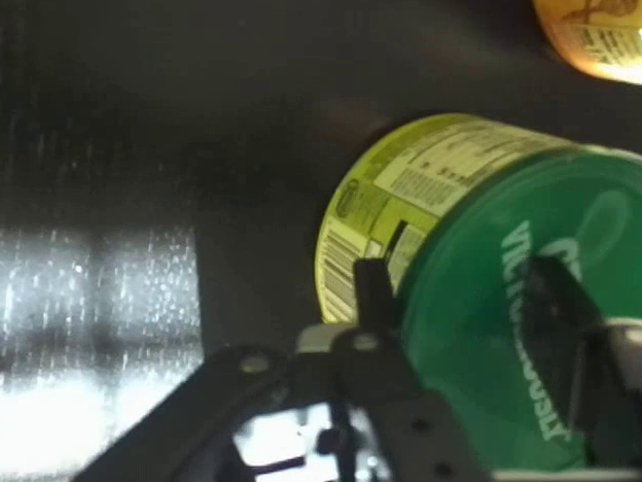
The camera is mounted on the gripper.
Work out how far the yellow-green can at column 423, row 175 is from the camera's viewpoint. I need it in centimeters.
around 18 centimeters
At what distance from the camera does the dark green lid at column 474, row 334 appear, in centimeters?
around 16 centimeters
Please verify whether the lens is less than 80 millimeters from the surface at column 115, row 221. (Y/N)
N
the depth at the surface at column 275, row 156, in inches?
around 8 inches
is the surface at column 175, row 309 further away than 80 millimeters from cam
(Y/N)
Y
